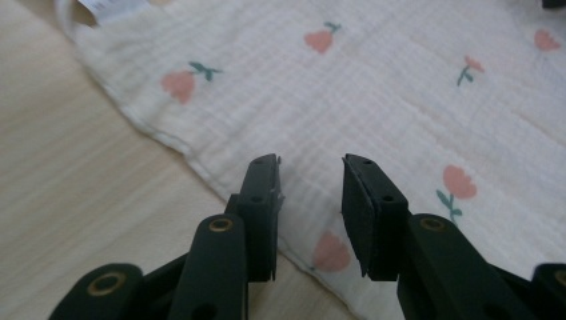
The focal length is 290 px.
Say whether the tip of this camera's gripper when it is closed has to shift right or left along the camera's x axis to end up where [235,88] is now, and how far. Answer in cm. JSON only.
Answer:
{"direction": "left", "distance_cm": 3.3}

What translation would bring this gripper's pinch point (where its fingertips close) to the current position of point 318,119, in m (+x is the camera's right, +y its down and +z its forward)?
(0.007, -0.026, 0.026)

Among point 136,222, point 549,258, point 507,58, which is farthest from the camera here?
point 507,58

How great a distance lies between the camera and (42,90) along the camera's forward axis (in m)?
0.119

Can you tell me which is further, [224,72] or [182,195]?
[224,72]

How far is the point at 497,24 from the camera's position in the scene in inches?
7.82

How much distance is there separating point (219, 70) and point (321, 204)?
0.083m

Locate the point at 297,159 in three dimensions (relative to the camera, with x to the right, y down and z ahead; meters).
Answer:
(0.006, 0.000, 0.113)

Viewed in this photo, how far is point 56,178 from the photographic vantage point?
0.106 meters

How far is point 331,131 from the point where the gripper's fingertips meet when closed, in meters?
0.030

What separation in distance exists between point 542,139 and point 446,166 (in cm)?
6.9

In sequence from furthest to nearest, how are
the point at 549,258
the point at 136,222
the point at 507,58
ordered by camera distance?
the point at 507,58 → the point at 549,258 → the point at 136,222

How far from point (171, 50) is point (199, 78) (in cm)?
2.1

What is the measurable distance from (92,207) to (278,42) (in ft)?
0.383

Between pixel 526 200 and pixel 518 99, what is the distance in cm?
6.6

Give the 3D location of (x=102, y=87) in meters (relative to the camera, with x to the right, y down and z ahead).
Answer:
(-0.078, -0.031, 0.124)

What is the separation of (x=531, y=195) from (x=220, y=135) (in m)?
0.157

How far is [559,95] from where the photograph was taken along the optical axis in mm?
177

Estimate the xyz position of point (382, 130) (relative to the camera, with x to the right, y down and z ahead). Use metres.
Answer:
(0.050, -0.015, 0.144)

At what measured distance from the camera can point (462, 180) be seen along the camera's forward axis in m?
0.140

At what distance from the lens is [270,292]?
0.341ft

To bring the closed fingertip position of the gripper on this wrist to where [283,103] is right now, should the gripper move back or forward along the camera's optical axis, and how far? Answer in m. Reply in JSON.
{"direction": "forward", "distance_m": 0.027}

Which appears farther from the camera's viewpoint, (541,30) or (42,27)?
(541,30)

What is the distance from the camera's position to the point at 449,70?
172 mm

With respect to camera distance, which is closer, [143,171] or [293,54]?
[143,171]

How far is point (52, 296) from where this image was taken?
9.1 centimetres

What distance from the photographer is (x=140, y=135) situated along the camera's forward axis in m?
0.119
